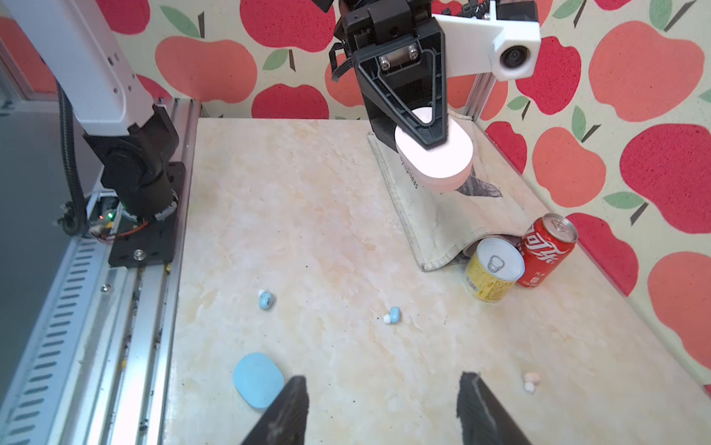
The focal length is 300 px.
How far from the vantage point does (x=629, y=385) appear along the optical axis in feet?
1.31

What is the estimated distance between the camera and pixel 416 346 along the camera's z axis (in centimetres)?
40.4

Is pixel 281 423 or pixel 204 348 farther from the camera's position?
pixel 204 348

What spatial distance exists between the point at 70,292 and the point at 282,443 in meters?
0.47

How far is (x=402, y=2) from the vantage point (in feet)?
0.67

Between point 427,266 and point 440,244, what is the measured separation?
40 millimetres

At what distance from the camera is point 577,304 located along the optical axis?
47.8 cm

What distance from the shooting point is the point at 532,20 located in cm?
21.0

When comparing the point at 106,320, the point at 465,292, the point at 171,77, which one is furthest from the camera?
the point at 171,77

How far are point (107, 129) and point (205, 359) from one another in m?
0.26

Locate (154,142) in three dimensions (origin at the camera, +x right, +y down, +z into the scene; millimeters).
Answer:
(-244, -92, 393)

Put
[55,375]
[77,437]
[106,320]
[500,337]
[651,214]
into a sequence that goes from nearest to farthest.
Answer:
[77,437]
[55,375]
[106,320]
[500,337]
[651,214]

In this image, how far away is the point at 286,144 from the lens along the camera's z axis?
666 mm

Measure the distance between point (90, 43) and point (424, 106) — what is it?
0.32 metres

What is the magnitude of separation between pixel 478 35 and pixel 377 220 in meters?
0.36

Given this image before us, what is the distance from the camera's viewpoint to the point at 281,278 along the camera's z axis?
449 millimetres

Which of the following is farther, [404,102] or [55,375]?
[55,375]

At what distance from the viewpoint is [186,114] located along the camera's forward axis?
67.9 centimetres

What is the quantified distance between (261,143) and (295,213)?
20.8 centimetres

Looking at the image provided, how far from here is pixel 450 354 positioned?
403 millimetres

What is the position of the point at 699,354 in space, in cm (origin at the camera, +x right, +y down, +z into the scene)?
(56.8, 20.3, 44.9)

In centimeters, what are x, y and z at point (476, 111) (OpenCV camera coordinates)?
(36.9, -31.1, 88.2)

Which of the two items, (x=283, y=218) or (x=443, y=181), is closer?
(x=443, y=181)
